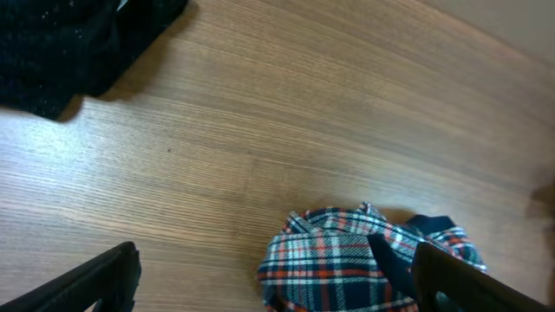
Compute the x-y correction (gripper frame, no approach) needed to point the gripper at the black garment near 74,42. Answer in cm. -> left 14.9, then up 5.8
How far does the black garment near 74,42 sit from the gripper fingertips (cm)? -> 21.9
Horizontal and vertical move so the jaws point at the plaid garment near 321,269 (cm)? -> right 3.6, then down 11.0
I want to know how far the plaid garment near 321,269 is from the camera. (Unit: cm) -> 22.7
